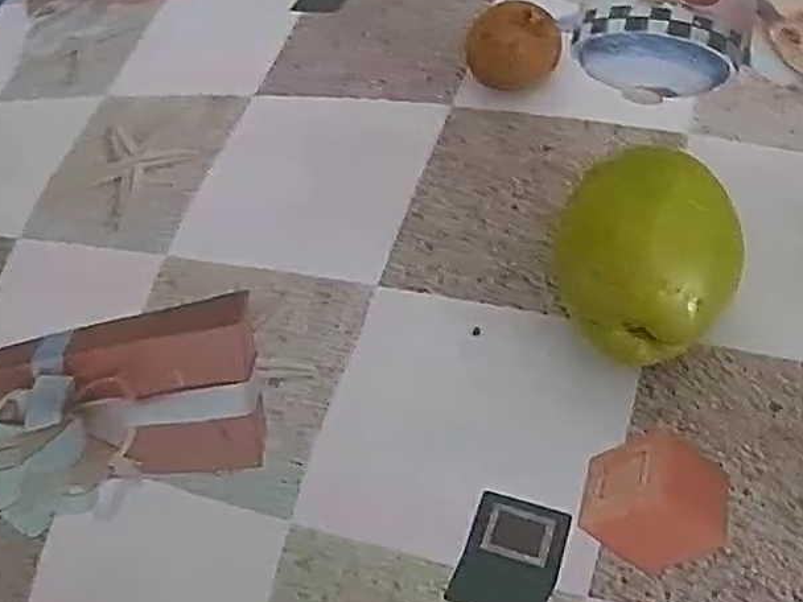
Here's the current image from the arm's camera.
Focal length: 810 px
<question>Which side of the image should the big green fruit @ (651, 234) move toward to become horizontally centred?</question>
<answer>Left.</answer>
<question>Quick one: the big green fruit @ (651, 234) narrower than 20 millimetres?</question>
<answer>No.</answer>
